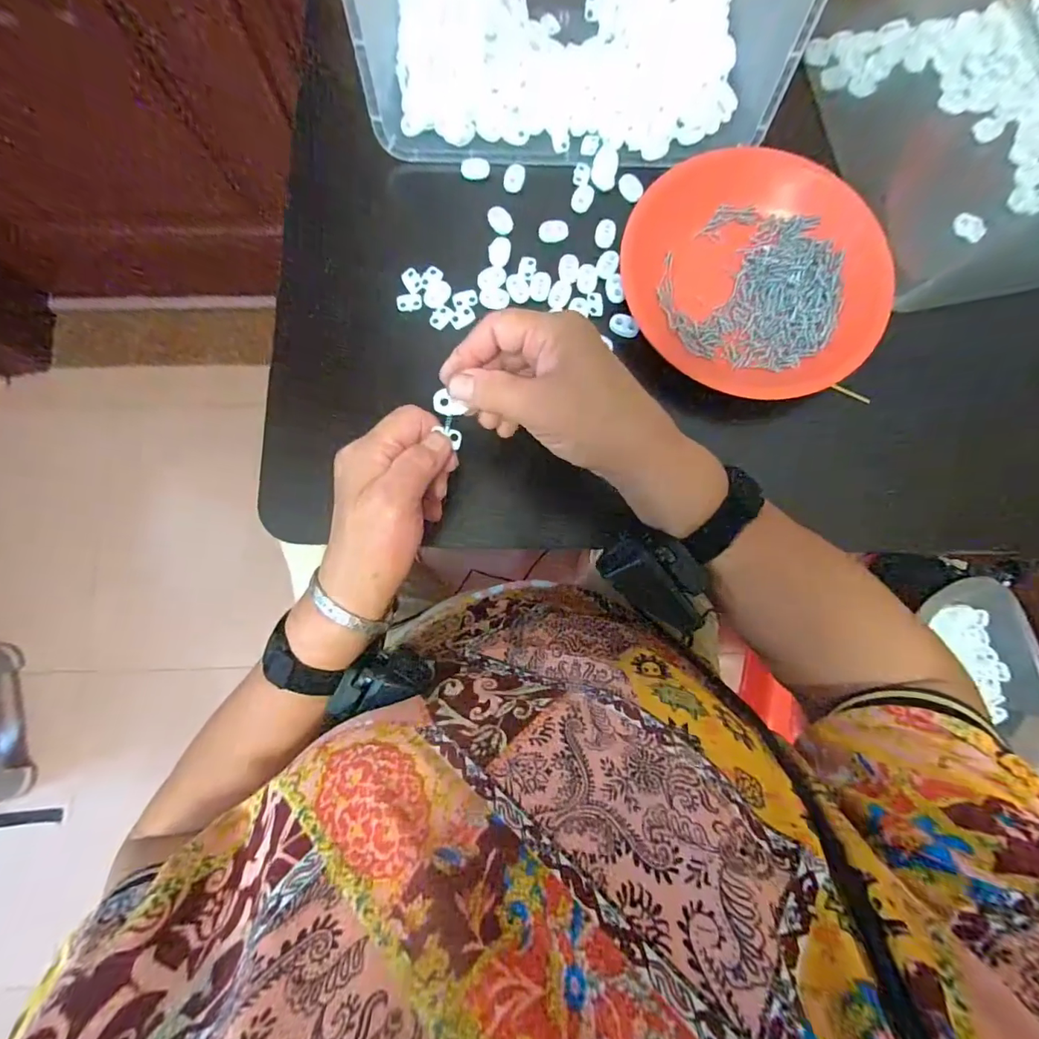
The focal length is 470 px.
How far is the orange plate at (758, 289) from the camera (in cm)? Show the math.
Opposite edges: (621, 274), (895, 274)
True size ~ 20.5 cm
Size in the image = 895 - 621 = 274 px
Distance from the camera = focal length * true size / size in the image = 470 * 20.5 / 274 = 35.2 cm
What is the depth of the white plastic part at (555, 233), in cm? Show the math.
Opposite edges: (538, 232), (569, 232)
True size ~ 2.4 cm
Size in the image = 569 - 538 = 31 px
Distance from the camera = focal length * true size / size in the image = 470 * 2.4 / 31 = 36.4 cm
